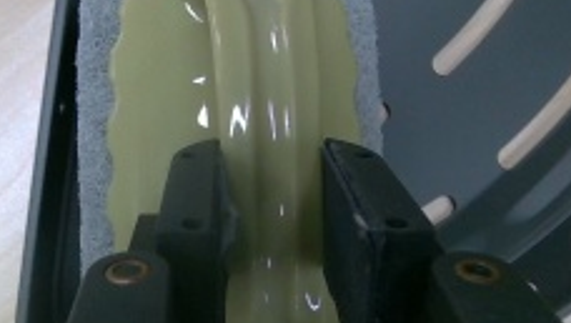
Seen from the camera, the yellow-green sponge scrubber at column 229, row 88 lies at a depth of 103 millimetres.
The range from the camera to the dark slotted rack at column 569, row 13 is 199 millimetres.
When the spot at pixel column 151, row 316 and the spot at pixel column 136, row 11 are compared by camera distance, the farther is the spot at pixel column 136, row 11.
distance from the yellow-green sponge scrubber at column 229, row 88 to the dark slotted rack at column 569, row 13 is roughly 149 millimetres
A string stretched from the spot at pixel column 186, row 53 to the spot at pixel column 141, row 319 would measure 68 millimetres.
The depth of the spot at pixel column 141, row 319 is 62 millimetres.
